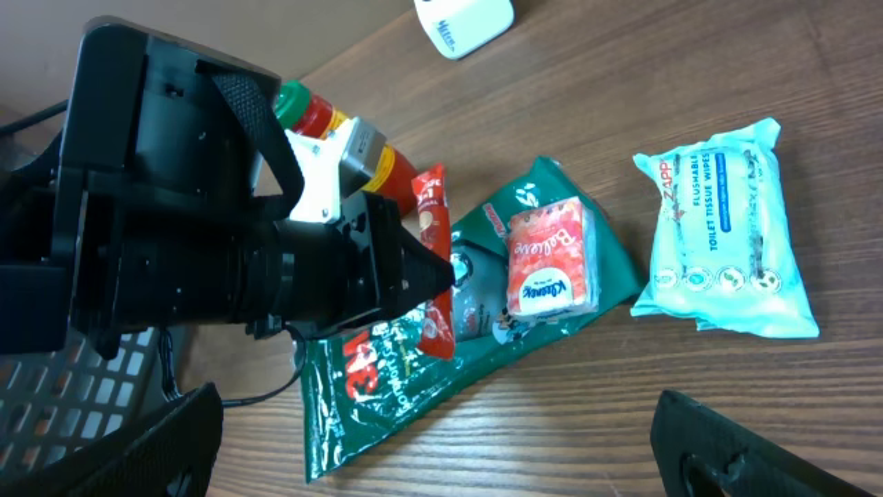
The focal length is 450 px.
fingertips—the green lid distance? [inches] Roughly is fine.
The Euclidean distance from the gripper fingertips to the green lid is 12 in.
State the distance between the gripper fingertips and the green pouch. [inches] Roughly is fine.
Measured from the fingertips, the green pouch is 11 in away.
